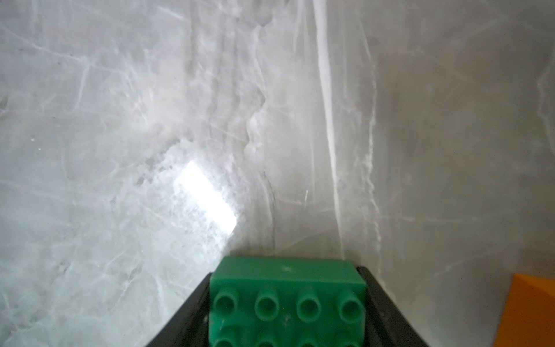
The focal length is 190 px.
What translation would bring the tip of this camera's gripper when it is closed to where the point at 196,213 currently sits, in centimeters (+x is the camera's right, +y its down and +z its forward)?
(-4.1, -3.1, 0.5)

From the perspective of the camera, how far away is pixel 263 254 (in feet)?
0.330

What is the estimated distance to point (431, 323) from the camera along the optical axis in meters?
0.099

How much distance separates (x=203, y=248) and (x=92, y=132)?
79 millimetres

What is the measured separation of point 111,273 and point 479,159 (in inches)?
7.63

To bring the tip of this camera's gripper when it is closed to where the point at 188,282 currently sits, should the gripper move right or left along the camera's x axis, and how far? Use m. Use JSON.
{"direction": "left", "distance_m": 0.048}

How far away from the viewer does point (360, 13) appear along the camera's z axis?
0.084m

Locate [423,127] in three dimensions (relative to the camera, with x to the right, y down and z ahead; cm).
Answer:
(6.7, -1.9, 8.8)

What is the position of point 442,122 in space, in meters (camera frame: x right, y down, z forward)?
(0.074, -0.021, 0.087)

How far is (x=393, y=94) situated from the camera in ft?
0.284

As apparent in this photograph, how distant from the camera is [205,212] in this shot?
10.0 cm

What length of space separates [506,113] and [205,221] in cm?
14.5

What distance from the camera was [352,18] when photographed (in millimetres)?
84

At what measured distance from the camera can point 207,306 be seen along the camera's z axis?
83 mm

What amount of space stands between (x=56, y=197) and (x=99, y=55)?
0.074 metres

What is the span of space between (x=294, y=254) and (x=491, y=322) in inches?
4.01

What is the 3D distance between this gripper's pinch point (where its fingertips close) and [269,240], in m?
0.019

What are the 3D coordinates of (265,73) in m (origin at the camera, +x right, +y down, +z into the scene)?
(-0.005, -0.042, 0.090)

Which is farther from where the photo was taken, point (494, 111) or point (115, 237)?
point (115, 237)

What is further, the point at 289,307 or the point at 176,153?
the point at 176,153

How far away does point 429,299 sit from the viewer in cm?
9.7

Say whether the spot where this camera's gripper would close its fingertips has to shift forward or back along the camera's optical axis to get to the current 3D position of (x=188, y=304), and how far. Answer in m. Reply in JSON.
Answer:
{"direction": "back", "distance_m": 0.020}

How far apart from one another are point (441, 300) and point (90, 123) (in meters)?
0.195

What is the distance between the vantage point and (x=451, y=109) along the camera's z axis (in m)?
0.086
